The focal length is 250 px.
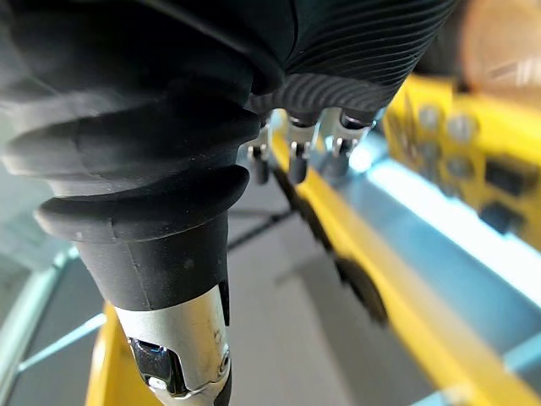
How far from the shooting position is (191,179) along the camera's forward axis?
65 mm

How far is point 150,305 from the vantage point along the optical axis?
0.257 feet

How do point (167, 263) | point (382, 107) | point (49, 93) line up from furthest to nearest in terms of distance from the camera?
1. point (382, 107)
2. point (167, 263)
3. point (49, 93)

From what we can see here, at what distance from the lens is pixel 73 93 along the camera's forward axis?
4.6cm

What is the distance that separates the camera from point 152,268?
0.234 feet

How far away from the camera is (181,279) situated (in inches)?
3.02

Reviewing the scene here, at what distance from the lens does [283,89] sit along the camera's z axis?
99 millimetres

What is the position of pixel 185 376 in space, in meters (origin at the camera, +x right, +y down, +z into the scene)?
(-0.029, 0.060, 0.094)

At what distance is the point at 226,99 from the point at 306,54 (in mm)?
35

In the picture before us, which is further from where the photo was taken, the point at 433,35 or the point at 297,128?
the point at 297,128

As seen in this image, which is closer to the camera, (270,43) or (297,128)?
(270,43)

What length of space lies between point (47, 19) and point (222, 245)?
0.06 meters

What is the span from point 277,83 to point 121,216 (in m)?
0.05

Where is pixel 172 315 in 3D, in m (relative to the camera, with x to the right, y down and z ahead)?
(-0.029, 0.032, 0.081)

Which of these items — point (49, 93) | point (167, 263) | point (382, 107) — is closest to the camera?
point (49, 93)

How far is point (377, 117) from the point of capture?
13.1cm

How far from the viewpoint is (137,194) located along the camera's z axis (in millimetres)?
60

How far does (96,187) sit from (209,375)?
0.08 metres

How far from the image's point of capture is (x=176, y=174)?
61 mm

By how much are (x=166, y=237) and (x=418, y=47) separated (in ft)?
0.33

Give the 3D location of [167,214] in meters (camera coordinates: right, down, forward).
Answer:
(-0.023, 0.000, 0.062)

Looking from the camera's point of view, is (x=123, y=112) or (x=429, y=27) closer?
(x=123, y=112)

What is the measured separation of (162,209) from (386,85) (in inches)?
3.73
